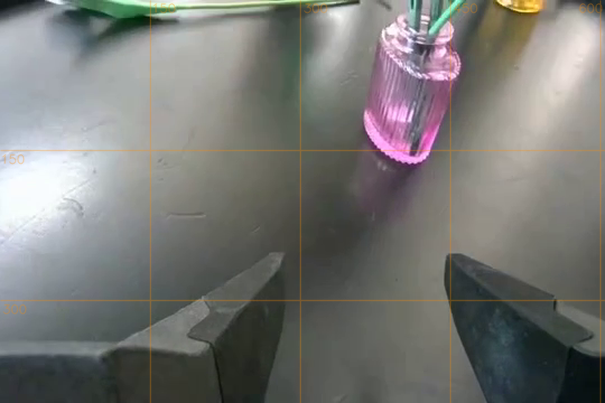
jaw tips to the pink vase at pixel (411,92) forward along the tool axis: 12.0 cm.
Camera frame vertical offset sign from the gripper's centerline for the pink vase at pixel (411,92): Up.
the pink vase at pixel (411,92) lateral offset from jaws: Right 3.3 cm.
